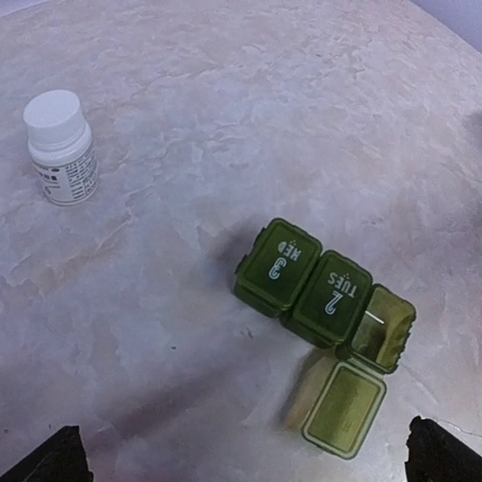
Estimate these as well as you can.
Q1. If I nudge the gripper to the left, will it move toward the bottle?
A1. Yes

Q2. After the gripper moves 0.2 metres in its pointing direction, are the fingertips short of the point level with the bottle?
A2. No

